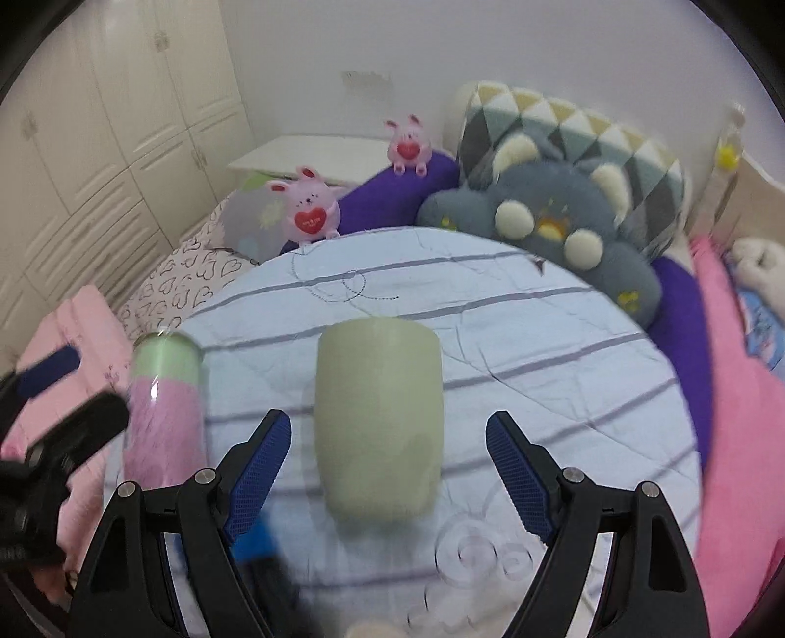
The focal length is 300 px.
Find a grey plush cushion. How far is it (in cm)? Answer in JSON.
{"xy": [545, 231], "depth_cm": 59.4}
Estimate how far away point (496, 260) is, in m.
0.28
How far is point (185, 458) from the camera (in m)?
0.15
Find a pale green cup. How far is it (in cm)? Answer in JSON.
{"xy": [378, 417], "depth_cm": 13.8}
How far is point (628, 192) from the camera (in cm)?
48.5
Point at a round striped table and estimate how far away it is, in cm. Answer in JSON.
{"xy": [564, 354], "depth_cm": 21.6}
